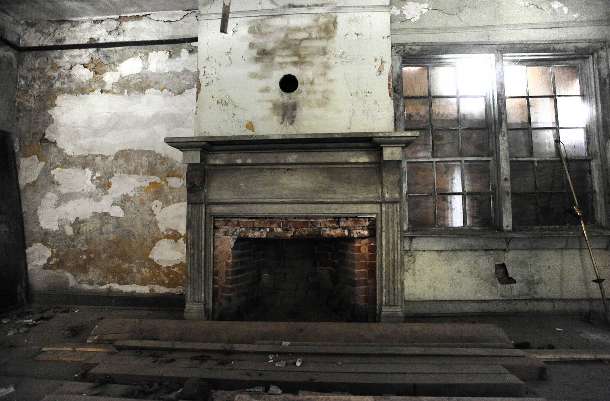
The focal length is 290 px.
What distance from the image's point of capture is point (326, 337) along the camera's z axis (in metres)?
2.14

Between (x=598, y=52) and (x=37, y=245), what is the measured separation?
642 cm

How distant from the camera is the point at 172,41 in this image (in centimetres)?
329

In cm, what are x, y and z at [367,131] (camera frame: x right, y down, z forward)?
(51, -56, 237)

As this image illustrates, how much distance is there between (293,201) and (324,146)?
0.53 metres

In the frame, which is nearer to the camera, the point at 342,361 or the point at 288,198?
the point at 342,361

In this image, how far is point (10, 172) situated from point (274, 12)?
354cm

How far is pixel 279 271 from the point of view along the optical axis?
3.04 m

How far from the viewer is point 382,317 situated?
7.71ft

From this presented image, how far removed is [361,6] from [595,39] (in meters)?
2.43

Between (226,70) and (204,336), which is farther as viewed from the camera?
(226,70)

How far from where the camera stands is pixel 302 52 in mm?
2625

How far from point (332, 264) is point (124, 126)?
2797 millimetres

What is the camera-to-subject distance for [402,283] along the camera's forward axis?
2381mm

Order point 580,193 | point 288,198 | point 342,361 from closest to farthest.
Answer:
point 342,361 → point 288,198 → point 580,193

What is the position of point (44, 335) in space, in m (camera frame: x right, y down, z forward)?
(-2.35, 1.22, 2.62)

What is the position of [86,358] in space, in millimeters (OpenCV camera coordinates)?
(-1578, 1143, 2098)

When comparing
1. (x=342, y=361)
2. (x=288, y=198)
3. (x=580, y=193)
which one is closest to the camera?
(x=342, y=361)

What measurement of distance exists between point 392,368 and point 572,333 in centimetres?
181

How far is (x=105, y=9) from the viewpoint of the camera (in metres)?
3.32

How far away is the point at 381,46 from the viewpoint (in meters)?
2.57

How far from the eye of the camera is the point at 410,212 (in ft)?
9.80

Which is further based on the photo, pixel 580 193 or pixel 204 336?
pixel 580 193
